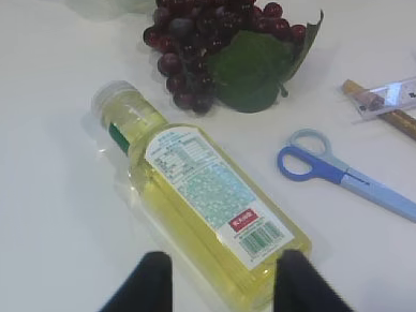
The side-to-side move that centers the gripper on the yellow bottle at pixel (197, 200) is 0.5 inches left.
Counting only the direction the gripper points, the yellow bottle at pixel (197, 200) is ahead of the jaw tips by 8.0 inches.
